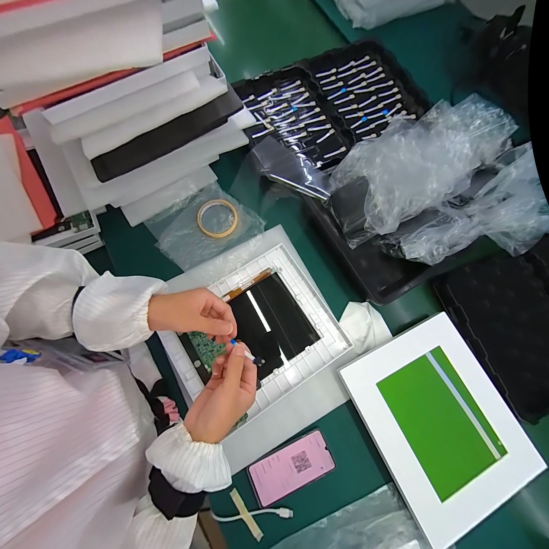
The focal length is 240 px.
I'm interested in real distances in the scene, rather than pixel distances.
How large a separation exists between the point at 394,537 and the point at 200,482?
0.384 metres

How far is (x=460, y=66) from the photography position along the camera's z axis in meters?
0.685

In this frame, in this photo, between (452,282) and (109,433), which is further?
(452,282)

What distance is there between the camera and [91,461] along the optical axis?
23.3 centimetres

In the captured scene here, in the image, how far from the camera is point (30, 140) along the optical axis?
0.559 metres

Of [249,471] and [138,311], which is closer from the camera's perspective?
[138,311]

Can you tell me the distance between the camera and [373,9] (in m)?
0.681

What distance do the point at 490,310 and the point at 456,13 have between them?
92.1 cm

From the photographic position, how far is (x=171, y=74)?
364 mm

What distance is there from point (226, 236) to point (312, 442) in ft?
1.445

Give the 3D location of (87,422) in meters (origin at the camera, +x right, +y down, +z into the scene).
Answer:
(-0.193, 0.153, 0.250)

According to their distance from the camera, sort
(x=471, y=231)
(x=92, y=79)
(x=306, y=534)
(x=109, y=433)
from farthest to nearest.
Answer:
(x=471, y=231)
(x=306, y=534)
(x=92, y=79)
(x=109, y=433)

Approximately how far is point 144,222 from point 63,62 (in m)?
0.287

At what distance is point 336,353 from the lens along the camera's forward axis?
47.4 cm

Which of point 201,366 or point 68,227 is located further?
point 68,227

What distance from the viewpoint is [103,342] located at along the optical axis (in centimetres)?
28.4

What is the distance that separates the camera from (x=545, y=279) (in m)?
0.530

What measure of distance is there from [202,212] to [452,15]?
980mm

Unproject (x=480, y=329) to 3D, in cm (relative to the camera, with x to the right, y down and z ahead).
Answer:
(41.0, 10.9, 48.3)

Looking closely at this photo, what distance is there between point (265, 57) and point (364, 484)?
1462 millimetres

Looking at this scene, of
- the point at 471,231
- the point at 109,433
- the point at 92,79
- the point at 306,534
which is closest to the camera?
the point at 109,433

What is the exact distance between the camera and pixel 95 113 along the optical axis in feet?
1.155

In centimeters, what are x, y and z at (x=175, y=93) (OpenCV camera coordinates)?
(-14.8, -27.0, 36.2)
